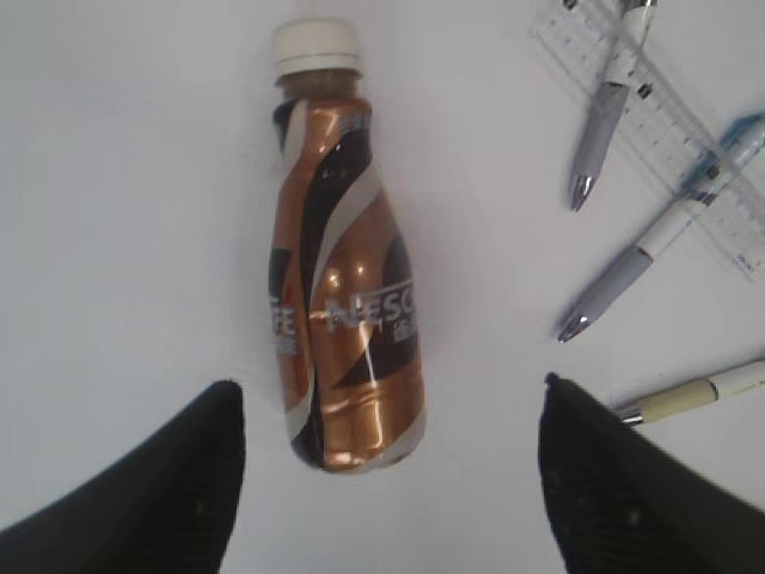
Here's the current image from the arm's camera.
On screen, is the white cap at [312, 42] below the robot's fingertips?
nope
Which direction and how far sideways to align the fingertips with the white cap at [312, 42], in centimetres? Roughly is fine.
left: 3 centimeters
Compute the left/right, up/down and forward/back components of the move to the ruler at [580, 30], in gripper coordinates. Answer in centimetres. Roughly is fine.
right: 8 centimeters, up: 8 centimeters, forward: 17 centimeters
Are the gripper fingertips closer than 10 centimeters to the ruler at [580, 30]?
nope
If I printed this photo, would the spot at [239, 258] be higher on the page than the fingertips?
yep
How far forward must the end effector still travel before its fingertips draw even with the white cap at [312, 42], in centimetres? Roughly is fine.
~12 centimeters
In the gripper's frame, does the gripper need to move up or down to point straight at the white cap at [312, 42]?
up
